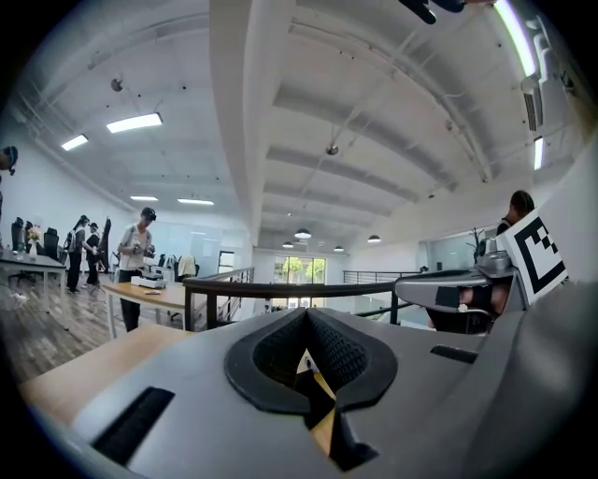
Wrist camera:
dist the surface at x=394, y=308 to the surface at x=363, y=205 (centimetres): 485
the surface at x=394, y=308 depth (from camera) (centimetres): 108
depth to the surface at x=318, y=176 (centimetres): 392
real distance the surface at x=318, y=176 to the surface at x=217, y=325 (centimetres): 408
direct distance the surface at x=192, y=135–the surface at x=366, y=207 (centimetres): 596
